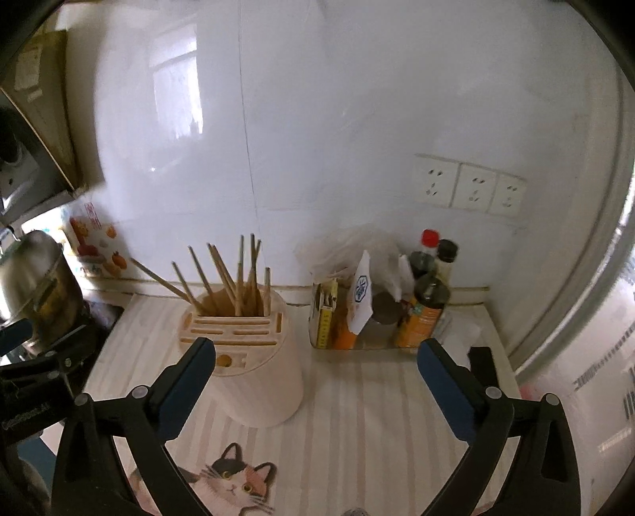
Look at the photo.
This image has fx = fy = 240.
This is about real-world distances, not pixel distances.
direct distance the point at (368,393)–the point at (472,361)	23.9 centimetres
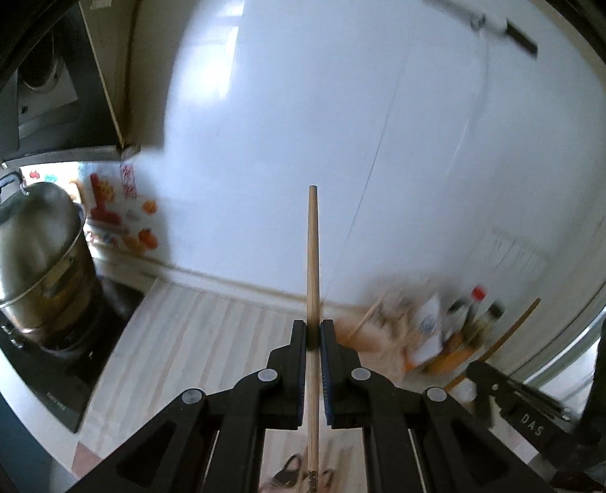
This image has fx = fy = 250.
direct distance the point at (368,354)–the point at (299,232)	25.3 centimetres
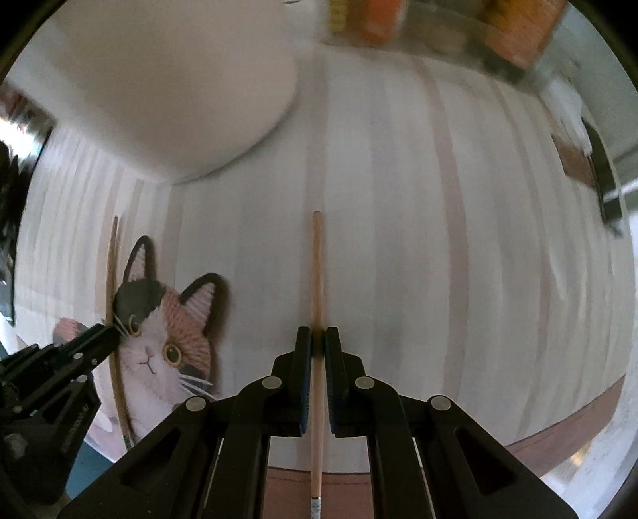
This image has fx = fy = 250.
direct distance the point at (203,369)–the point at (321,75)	22.0 centimetres
